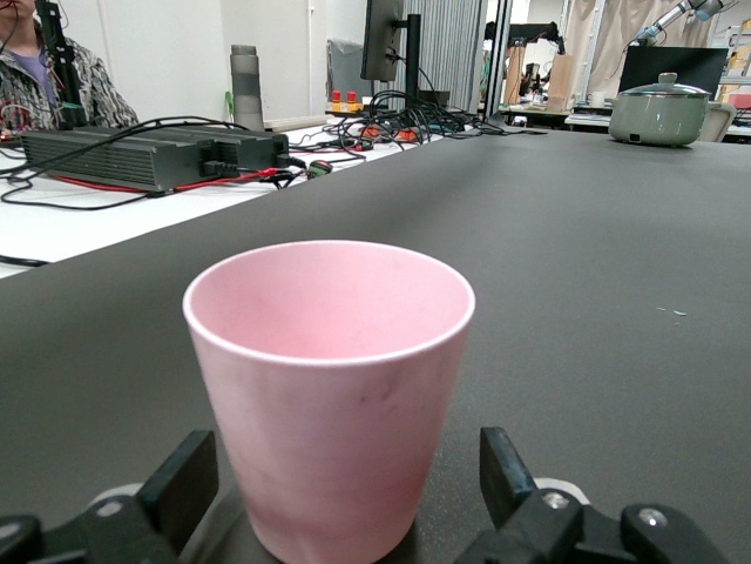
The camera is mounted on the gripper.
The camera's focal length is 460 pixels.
Prompt: From the tips of the fingers, how far is it to the pink cup? Tell me briefly.
Response: 4.4 cm from the fingertips.

